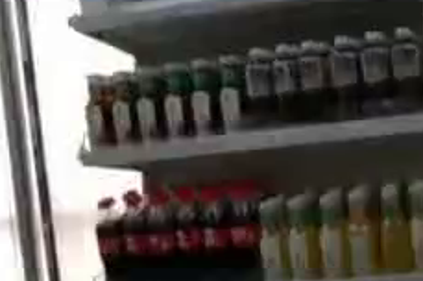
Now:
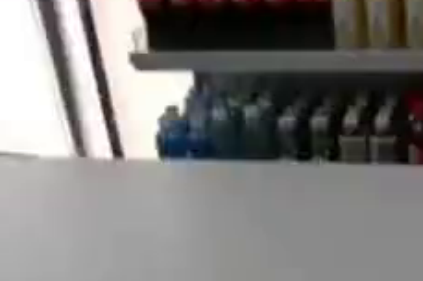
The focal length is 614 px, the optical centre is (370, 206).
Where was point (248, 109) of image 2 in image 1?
out of view
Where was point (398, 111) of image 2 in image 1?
out of view
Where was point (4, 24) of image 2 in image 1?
out of view
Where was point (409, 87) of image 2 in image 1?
out of view
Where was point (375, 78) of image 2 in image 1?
out of view
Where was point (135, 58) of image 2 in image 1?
out of view
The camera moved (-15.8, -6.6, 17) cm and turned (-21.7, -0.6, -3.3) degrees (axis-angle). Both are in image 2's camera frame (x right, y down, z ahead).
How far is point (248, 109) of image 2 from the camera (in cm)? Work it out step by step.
Same point in image 1: out of view, so can't triangulate
Estimated depth ≈ 134.2 cm
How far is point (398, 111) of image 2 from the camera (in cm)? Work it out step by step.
Same point in image 1: out of view, so can't triangulate
Estimated depth ≈ 134.0 cm
